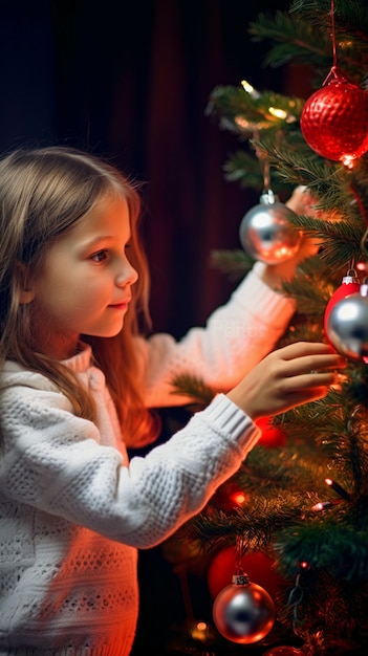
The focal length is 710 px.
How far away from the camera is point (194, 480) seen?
85 centimetres

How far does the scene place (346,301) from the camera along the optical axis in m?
0.68

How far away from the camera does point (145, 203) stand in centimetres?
143

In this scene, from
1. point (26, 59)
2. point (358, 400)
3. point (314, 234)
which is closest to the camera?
point (358, 400)

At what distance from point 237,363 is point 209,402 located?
150mm

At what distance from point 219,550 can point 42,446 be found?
361 millimetres

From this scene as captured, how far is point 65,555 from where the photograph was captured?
0.97m

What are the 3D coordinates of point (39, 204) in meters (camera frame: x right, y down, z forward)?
(-0.21, -0.18, 1.04)

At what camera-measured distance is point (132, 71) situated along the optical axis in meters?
1.47

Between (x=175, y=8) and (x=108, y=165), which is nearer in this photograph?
(x=108, y=165)

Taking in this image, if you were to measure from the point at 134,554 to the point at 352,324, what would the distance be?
59cm

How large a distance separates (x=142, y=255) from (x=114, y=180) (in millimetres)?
229

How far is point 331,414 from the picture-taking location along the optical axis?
0.84 m

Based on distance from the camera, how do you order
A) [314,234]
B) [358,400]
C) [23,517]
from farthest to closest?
[23,517] → [314,234] → [358,400]

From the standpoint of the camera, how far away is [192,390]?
1.12m

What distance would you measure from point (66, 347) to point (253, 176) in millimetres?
428

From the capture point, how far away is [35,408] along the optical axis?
933 mm

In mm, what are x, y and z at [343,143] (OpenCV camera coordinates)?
(181, -210, 809)

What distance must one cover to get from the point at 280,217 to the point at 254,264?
218mm

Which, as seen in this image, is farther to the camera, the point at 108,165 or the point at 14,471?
the point at 108,165

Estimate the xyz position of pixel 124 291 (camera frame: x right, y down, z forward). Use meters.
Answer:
(-0.09, -0.05, 1.06)

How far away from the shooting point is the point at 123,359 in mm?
1247

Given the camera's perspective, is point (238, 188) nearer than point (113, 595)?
No
